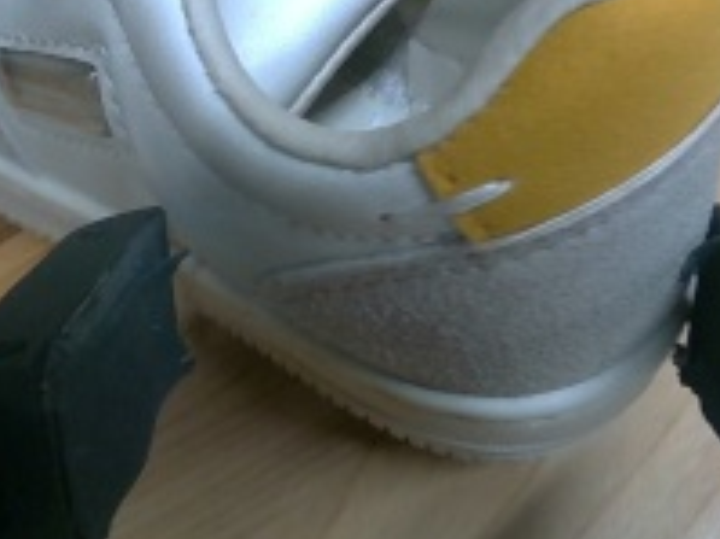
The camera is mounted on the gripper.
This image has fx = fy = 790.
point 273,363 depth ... 13.9 centimetres
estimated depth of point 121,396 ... 8.3 centimetres
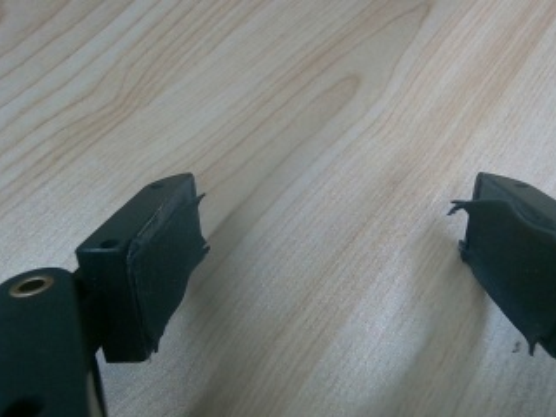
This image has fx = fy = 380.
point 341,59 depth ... 13.3 centimetres
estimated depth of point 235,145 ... 12.1 centimetres
